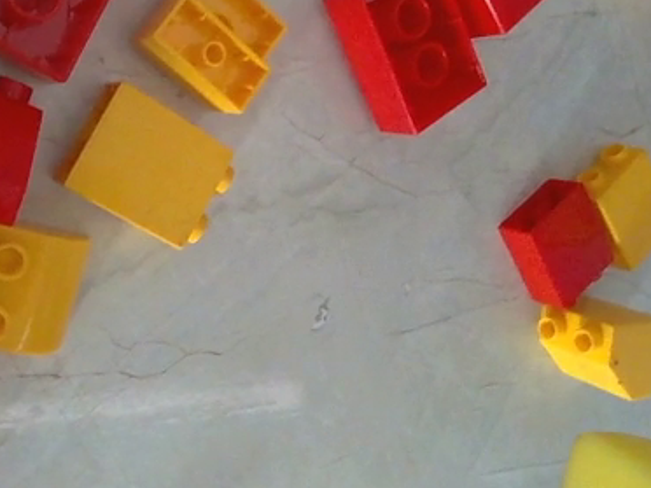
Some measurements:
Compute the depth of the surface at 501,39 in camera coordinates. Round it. The depth is 10in.
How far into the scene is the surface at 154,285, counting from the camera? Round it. I'd estimate 8in.
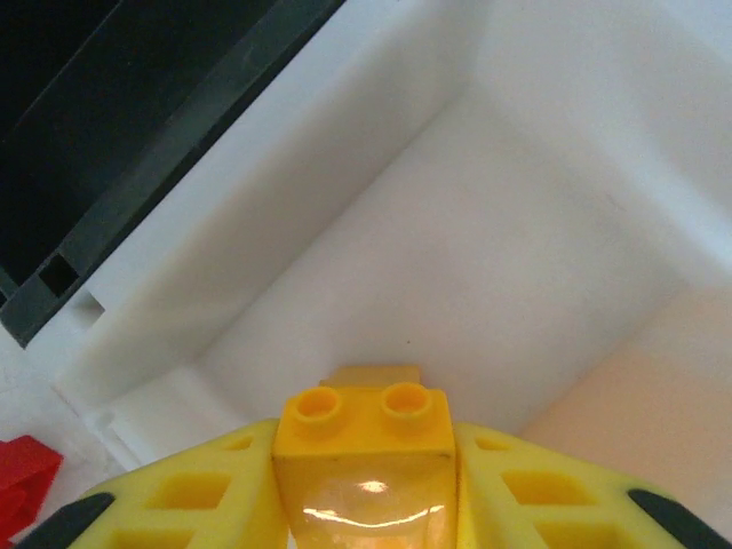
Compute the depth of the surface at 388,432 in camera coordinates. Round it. The depth is 3in.
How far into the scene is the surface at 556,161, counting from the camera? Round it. I'd estimate 6in.
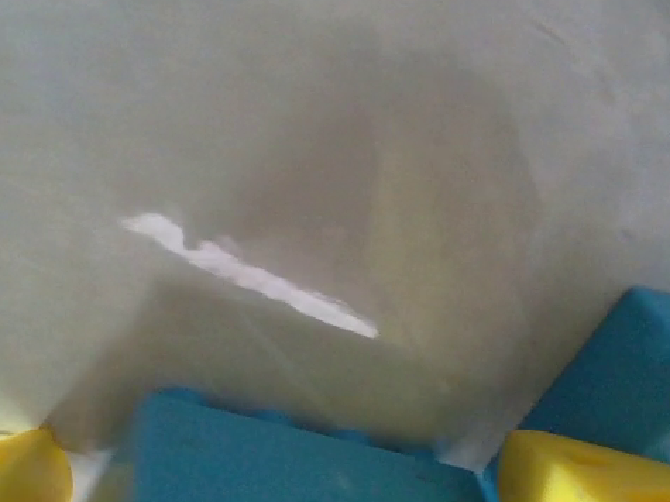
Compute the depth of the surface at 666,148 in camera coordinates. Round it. The depth is 3in.
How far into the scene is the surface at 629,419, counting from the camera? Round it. I'd estimate 3in.
